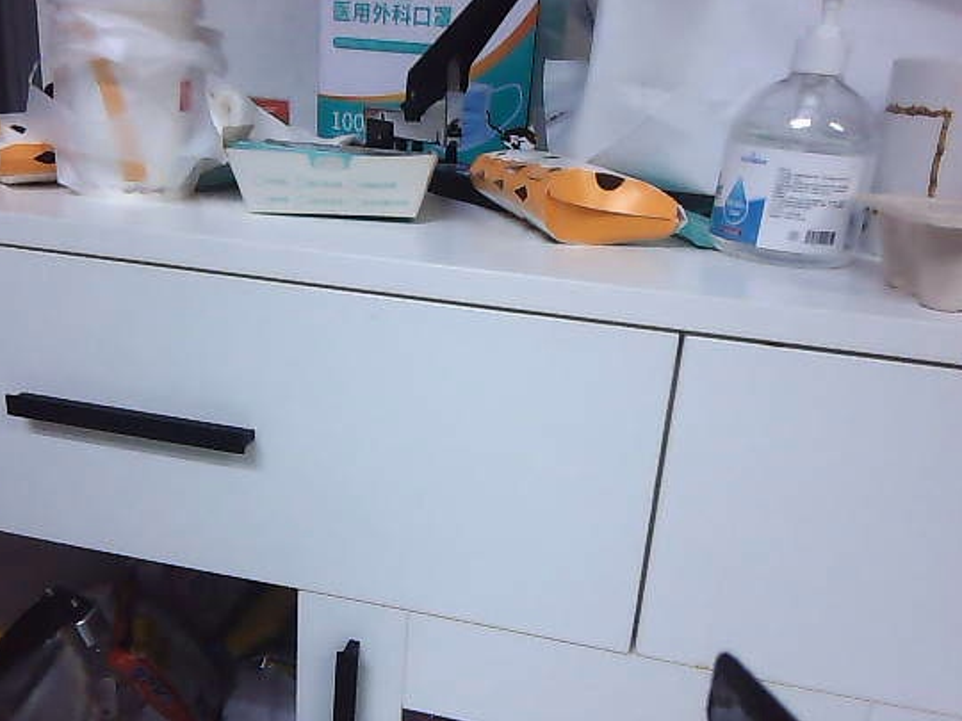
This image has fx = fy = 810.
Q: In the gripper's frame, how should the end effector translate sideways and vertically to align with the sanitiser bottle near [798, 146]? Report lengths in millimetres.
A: Right 184 mm, then down 57 mm.
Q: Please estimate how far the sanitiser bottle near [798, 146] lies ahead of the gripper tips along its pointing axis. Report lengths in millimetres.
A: About 383 mm.
